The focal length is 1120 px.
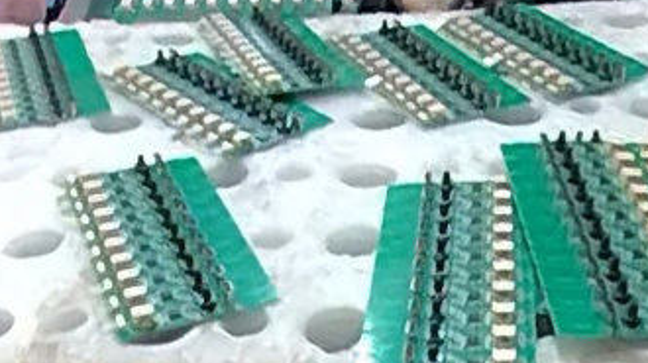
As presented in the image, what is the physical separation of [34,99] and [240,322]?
261 millimetres

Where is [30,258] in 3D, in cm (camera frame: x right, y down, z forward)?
(-12.5, 3.3, 48.6)

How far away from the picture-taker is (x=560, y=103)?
0.570 meters

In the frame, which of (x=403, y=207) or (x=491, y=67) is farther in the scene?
(x=491, y=67)

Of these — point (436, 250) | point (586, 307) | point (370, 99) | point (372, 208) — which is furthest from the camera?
point (370, 99)

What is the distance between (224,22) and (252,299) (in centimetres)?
30.6

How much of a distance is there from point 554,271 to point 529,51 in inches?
9.55

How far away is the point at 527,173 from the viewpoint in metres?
0.474

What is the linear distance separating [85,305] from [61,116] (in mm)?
191

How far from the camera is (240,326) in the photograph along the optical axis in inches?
16.75

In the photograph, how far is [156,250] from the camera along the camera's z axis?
1.545 ft

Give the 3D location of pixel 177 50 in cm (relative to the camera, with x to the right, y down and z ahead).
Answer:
(-8.8, -8.0, 68.2)

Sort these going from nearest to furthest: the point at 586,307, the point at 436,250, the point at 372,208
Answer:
the point at 586,307 < the point at 436,250 < the point at 372,208

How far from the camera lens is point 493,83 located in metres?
0.601

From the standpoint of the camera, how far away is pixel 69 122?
23.57 inches

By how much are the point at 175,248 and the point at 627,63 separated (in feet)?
0.894

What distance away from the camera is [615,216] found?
44.2 cm

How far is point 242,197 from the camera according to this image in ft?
1.698

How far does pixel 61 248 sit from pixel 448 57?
0.830ft

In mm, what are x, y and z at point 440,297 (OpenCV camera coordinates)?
(44, 44, 418)

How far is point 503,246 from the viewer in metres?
0.445

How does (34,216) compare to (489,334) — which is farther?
(34,216)

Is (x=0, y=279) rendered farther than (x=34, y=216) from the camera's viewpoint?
No
